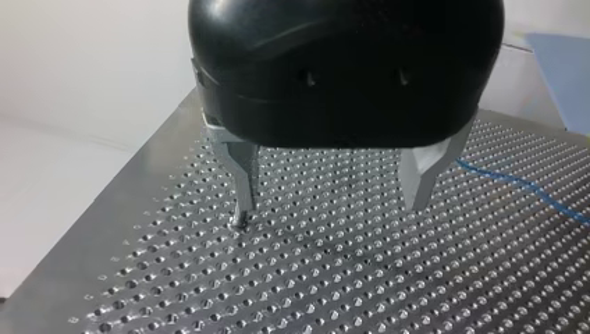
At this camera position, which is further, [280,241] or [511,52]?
[511,52]

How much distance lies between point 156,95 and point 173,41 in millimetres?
205

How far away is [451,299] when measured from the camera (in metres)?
0.394

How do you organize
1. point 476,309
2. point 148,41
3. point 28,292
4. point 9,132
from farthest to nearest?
point 9,132 > point 148,41 > point 476,309 > point 28,292

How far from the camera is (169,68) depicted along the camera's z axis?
52.65 inches

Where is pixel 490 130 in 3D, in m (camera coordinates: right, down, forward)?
(0.328, -0.086, 0.729)

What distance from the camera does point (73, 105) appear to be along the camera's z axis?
4.817 feet

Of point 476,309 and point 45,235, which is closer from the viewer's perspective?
point 476,309

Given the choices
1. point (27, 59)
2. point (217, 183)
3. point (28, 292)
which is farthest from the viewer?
point (27, 59)

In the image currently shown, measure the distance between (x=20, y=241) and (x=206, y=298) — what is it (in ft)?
3.518

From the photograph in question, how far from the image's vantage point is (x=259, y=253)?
0.383 m

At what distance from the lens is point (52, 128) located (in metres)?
1.538

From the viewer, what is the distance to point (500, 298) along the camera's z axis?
1.330ft

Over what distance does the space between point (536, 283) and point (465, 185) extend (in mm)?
161

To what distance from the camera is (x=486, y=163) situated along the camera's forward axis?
626 millimetres

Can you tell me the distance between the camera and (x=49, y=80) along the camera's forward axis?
1425 mm

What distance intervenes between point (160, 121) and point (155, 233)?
116.6 centimetres

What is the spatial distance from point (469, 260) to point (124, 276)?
13.05 inches

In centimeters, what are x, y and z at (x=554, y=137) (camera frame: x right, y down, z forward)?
(46.2, -7.8, 77.0)

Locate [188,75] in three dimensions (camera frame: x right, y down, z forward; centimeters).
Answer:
(-35.3, -33.1, 134.3)

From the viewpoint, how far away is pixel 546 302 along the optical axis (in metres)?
0.415

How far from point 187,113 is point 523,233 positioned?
44.2 cm

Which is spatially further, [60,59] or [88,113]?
[88,113]
